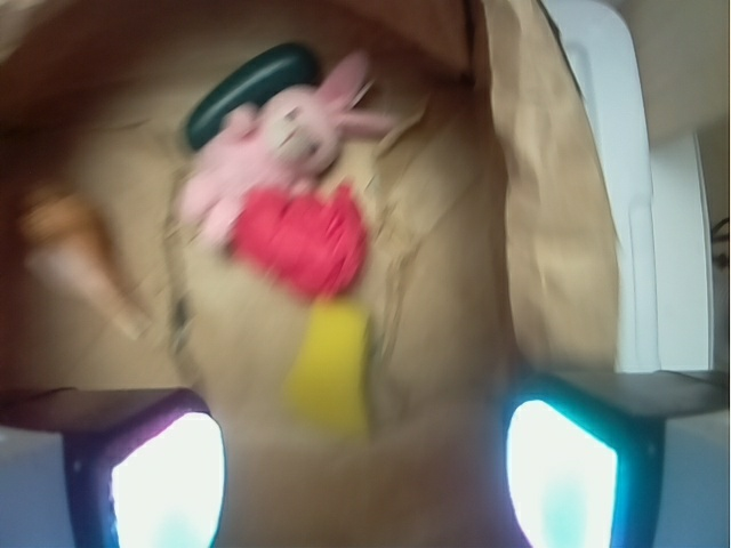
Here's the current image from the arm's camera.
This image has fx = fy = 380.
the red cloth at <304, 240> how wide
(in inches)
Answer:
2.2 in
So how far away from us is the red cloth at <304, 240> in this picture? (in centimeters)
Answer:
14.6 cm
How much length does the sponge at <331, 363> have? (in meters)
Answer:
0.056 m
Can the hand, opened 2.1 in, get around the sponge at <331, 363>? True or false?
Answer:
true
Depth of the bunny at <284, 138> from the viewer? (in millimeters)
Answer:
158 mm
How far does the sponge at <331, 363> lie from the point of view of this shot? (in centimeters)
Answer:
16.4 cm
